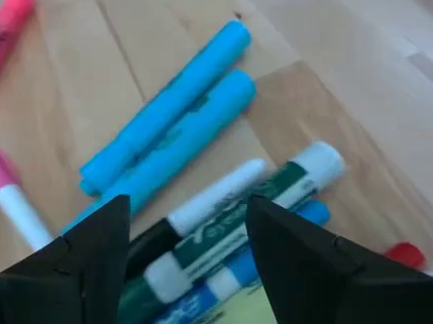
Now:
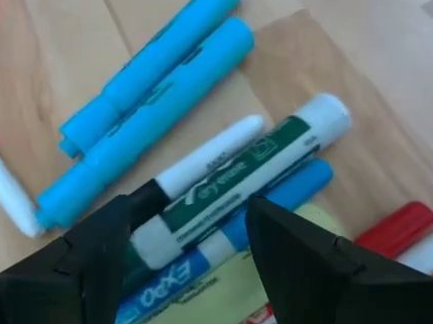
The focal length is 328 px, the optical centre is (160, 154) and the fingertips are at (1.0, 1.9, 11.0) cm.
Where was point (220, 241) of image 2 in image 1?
[226, 277]
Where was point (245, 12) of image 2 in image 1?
[248, 62]
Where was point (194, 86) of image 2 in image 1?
[202, 131]
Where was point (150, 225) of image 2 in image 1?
[162, 261]
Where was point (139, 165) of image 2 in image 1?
[152, 204]
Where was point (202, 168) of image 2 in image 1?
[209, 208]
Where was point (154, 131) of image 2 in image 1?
[166, 172]
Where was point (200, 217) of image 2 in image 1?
[208, 254]
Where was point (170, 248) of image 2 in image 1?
[180, 283]
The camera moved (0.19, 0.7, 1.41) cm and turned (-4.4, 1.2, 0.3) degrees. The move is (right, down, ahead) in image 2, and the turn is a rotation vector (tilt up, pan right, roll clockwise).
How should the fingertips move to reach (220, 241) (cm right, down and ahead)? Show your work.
In image 1: (226, 277)
Lens distortion: small
With the camera's turn undone = (226, 277) rotated by (4.4, -1.2, -0.3) degrees = (218, 248)
Parallax in y = 248 - 241 = 7 px, too small to triangulate
Estimated depth ≈ 11.7 cm
Right of the camera = (x - centre x) × depth / focal length = (220 - 160) × 11.7 / 328 = 2.1 cm
Down from the camera = (y - centre y) × depth / focal length = (241 - 154) × 11.7 / 328 = 3.1 cm
From the fingertips = (right, down, depth) - fingertips = (2.1, 3.1, 11.7) - (1.0, 1.9, 11.0) = (1.1, 1.2, 0.7) cm
Is that point where the fingertips would close? maybe
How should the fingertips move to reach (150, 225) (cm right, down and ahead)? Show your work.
In image 1: (162, 261)
Lens distortion: small
With the camera's turn undone = (162, 261) rotated by (4.4, -1.2, -0.3) degrees = (156, 234)
Parallax in y = 234 - 225 = 9 px, too small to triangulate
Estimated depth ≈ 12.0 cm
Right of the camera = (x - centre x) × depth / focal length = (150 - 160) × 12.0 / 328 = -0.4 cm
Down from the camera = (y - centre y) × depth / focal length = (225 - 154) × 12.0 / 328 = 2.6 cm
From the fingertips = (right, down, depth) - fingertips = (-0.4, 2.6, 12.0) - (1.0, 1.9, 11.0) = (-1.4, 0.7, 1.0) cm
Is that point where the fingertips would close? maybe
